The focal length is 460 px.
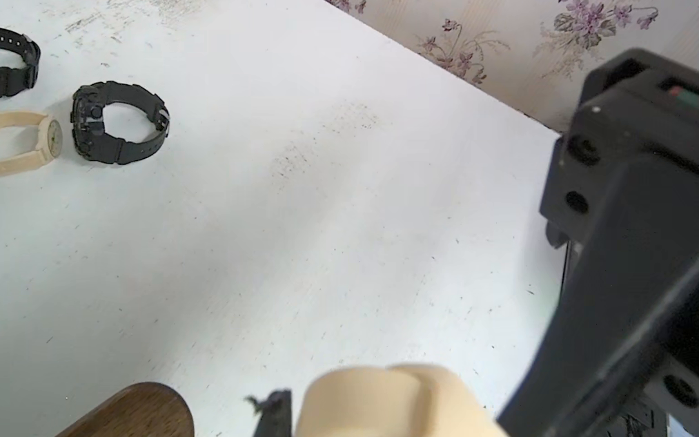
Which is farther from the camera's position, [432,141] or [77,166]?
[432,141]

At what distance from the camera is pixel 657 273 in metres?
0.086

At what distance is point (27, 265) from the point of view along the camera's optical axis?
321 millimetres

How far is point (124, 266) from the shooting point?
34.5 cm

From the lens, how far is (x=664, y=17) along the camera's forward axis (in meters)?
0.553

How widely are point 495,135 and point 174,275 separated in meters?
0.404

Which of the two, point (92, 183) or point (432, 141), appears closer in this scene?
point (92, 183)

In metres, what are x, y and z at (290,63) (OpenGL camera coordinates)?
(-0.071, 0.172, -0.525)

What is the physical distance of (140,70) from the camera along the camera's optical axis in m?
0.448

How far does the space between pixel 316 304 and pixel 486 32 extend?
0.458 m

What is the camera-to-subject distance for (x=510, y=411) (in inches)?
3.40

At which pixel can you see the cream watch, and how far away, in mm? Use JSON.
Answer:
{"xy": [410, 410], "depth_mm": 75}

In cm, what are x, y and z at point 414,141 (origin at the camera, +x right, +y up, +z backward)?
(7.0, 8.2, -52.1)

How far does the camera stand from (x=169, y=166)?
40.1cm

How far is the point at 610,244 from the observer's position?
0.295 feet

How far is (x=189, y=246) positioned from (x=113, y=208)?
2.70 inches

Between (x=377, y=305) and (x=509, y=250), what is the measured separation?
16.1cm

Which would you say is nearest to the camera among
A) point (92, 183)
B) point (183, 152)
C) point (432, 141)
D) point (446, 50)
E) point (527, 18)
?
point (92, 183)
